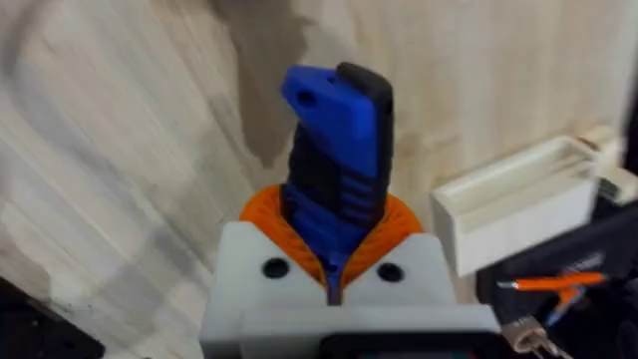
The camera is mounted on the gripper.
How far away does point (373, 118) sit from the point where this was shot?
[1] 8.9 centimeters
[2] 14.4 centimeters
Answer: [2] 14.4 centimeters
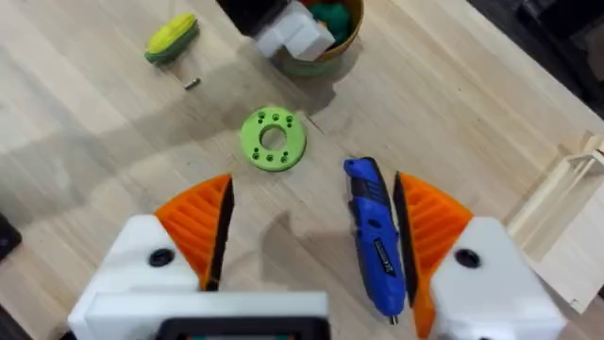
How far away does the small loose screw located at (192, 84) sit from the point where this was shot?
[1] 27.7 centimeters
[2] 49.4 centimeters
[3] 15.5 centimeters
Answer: [2] 49.4 centimeters
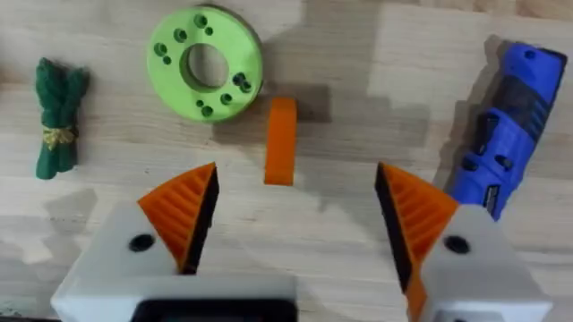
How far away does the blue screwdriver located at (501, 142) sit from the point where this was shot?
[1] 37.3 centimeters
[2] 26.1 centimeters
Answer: [2] 26.1 centimeters
